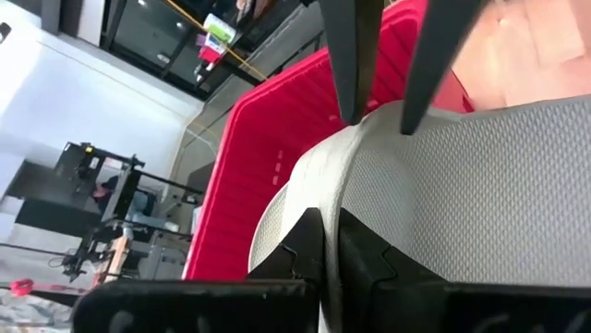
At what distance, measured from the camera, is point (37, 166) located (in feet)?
11.658

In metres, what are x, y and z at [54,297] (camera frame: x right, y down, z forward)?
(-2.359, 1.236, 2.855)

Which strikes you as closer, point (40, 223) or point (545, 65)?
point (545, 65)

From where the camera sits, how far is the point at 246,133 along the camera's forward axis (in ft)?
2.162

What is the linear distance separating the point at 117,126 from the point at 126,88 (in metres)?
0.638

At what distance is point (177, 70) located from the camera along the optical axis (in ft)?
15.999

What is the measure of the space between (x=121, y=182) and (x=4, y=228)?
1.192 metres

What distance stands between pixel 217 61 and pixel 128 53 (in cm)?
309.6

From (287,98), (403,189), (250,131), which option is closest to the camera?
(403,189)

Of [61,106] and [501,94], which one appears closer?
[501,94]

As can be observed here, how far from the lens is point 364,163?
13.2 centimetres

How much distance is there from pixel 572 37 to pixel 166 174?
5027 millimetres

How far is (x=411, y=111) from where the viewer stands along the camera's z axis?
0.086m

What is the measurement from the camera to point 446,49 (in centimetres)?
7.5

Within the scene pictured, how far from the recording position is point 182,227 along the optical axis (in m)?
3.567

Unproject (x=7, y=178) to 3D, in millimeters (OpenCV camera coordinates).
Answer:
(-3381, 103, 3445)

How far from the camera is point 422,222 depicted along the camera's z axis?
136mm
